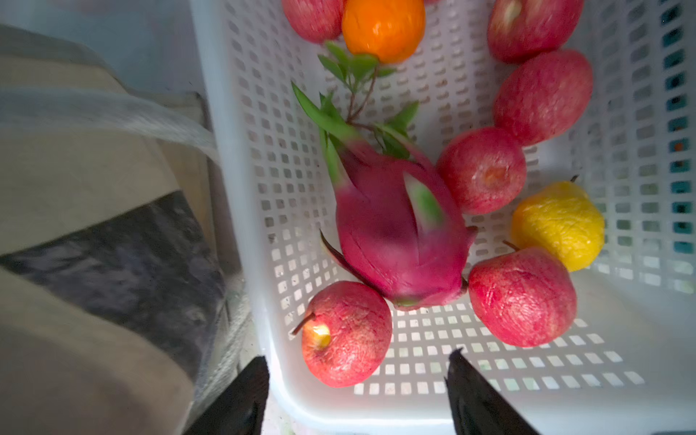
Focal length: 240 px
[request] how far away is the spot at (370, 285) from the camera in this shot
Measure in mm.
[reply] 169
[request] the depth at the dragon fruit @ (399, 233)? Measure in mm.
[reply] 144
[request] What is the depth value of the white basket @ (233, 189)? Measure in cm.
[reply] 14.5
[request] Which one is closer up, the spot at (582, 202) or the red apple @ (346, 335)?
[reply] red apple @ (346, 335)
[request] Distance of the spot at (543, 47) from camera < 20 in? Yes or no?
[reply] Yes.
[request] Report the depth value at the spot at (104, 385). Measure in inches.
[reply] 3.5
